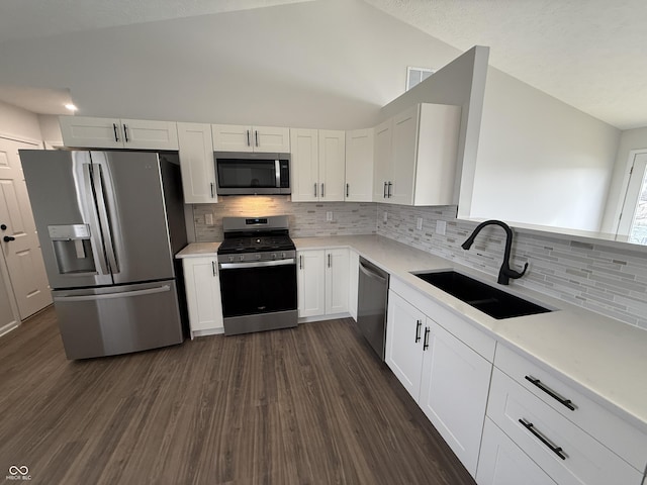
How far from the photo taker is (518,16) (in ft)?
7.73

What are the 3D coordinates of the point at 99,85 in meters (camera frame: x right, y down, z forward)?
(-2.24, -1.57, 2.45)

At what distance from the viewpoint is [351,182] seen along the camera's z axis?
2.89 metres

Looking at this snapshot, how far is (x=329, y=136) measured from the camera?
2797 millimetres

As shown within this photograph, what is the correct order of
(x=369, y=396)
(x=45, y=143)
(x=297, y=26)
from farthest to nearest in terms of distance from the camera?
(x=45, y=143)
(x=297, y=26)
(x=369, y=396)

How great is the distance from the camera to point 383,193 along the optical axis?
2539 mm

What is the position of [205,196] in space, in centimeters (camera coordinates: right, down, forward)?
(-126, -49, 263)

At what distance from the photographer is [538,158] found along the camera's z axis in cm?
340

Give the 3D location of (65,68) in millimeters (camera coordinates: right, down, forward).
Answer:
(-2498, -1686, 2369)

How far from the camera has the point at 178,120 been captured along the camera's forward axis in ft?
8.74

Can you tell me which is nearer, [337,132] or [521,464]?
[521,464]

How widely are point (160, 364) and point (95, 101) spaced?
2.68 meters

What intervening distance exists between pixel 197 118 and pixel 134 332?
2.28 m

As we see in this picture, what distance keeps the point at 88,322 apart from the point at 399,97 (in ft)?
12.5

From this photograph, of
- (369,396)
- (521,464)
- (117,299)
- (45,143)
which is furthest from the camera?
(45,143)

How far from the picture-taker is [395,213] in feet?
9.75

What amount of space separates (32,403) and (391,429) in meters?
2.61

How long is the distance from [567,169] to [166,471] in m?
5.59

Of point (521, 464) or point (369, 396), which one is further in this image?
point (369, 396)

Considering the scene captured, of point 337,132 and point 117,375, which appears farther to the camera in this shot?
point 337,132

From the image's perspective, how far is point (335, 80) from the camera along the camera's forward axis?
2.89 meters

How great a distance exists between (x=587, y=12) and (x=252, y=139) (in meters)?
3.29

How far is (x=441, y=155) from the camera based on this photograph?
1.94m
